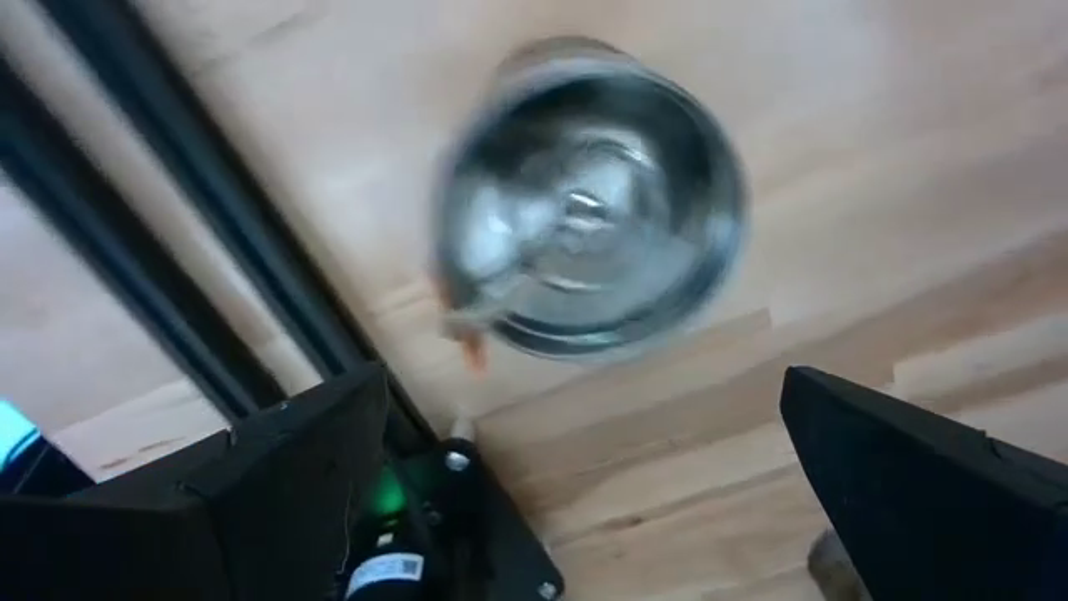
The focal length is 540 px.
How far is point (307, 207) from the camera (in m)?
0.218
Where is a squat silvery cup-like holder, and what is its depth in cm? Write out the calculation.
Position in the image: (583, 191)
Endpoints: (433, 205), (745, 193)
Size in the image = √((745 − 433)² + (205 − 193)²) = 312 px
Actual size ≈ 7.3 cm
Distance = focal length × actual size ÷ size in the image = 540 × 7.3 ÷ 312 = 12.6 cm
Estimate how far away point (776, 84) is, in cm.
19.6
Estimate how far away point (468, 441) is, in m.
0.256
